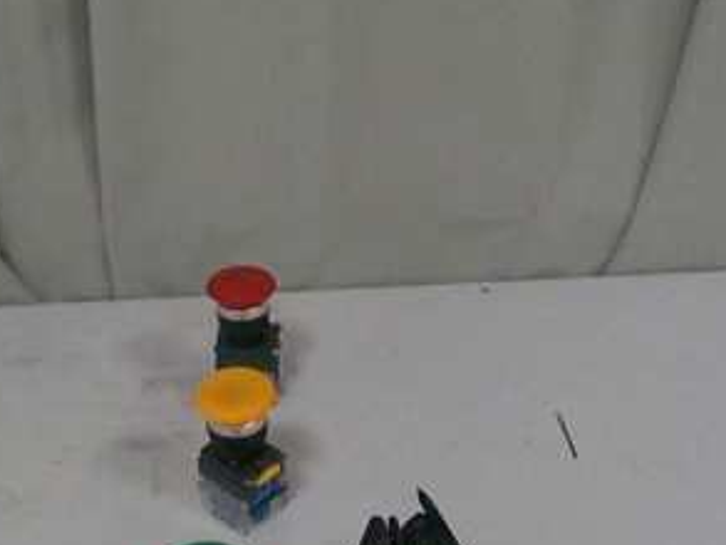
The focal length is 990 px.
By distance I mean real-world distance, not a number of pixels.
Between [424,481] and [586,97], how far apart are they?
0.833ft

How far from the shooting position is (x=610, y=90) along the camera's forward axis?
0.61 meters

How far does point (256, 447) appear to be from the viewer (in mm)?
458

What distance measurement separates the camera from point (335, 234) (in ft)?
2.09

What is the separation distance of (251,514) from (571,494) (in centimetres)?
16.3

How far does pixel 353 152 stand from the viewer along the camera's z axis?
0.60 metres

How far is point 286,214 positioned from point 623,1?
0.23 metres

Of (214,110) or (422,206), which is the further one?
(422,206)

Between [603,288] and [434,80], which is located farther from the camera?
[603,288]

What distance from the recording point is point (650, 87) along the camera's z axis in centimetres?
61.1

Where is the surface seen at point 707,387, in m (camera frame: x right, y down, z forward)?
(0.199, 0.067, 0.587)

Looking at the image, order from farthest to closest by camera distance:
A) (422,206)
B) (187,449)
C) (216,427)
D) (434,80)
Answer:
(422,206)
(434,80)
(187,449)
(216,427)

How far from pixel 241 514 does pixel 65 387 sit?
6.55 inches

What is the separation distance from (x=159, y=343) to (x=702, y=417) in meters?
0.32

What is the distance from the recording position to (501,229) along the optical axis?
0.65m

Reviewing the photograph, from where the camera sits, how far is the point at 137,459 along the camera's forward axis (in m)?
0.52

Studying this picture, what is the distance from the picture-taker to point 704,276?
0.70 m

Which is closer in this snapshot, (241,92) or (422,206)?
(241,92)

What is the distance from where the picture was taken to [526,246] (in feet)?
2.18

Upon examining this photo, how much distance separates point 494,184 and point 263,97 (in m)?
0.16

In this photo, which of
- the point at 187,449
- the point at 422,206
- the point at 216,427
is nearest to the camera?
the point at 216,427

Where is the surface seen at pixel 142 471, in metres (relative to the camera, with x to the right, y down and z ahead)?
(-0.117, 0.106, 0.512)

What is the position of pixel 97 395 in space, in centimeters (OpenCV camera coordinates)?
(-15.6, 7.2, 56.8)
